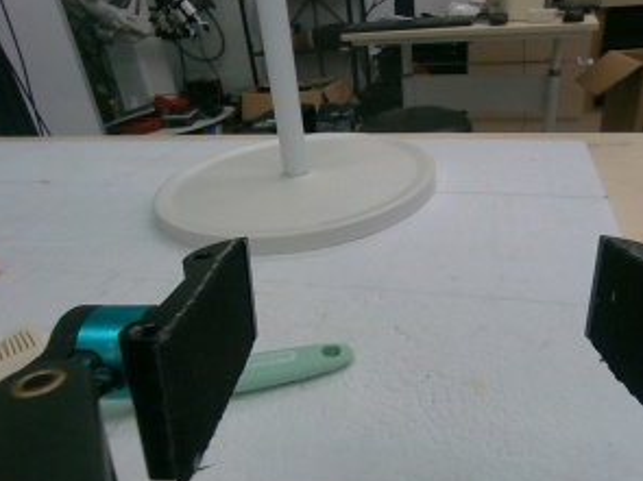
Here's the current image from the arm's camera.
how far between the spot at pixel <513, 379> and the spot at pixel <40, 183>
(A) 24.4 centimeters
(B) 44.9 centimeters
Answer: B
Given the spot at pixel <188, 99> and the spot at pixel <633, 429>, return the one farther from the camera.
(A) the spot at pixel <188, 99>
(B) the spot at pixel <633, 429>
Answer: A
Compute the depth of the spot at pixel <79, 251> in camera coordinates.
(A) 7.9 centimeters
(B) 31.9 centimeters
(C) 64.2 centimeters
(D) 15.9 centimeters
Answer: B
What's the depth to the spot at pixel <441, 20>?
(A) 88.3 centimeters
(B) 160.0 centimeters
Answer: B
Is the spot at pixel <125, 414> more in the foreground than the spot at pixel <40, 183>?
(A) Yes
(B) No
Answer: A
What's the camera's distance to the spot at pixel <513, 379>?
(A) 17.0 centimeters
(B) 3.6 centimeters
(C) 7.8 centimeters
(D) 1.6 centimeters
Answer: A
